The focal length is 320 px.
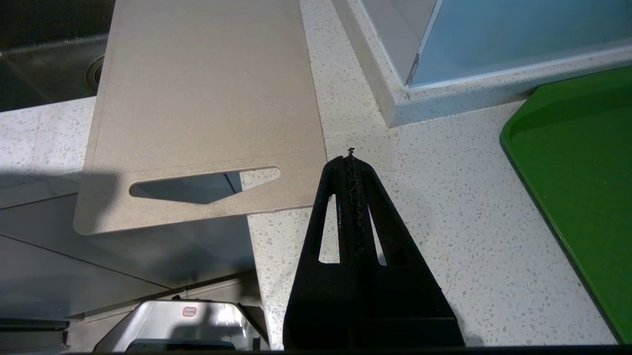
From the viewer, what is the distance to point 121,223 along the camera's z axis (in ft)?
0.990

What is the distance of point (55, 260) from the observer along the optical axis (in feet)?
1.861

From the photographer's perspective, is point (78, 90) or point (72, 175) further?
point (78, 90)

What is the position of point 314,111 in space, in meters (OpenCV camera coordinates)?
(-0.002, -0.075, 0.359)

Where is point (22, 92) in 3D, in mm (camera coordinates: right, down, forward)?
(-602, -176, 647)

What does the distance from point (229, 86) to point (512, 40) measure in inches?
11.79

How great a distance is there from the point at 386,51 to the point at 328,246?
21.0cm

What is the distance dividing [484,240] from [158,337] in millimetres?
846

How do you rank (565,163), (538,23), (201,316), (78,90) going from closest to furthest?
(538,23)
(565,163)
(78,90)
(201,316)

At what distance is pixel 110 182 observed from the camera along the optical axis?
0.321m

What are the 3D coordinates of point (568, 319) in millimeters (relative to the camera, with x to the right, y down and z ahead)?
(217, 122, 269)

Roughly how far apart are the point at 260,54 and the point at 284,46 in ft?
0.107

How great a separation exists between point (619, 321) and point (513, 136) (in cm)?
19.1

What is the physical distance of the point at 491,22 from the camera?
272 millimetres

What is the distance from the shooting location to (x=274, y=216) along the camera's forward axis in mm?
307

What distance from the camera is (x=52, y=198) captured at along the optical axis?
0.377 meters

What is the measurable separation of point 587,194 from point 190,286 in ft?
3.644

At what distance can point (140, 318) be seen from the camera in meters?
0.839

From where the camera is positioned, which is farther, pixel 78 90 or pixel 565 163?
pixel 78 90

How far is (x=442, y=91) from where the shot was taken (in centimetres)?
32.6

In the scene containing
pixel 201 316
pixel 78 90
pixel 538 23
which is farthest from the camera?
pixel 201 316

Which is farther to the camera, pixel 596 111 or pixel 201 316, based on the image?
pixel 201 316

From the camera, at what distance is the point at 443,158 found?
1.102ft
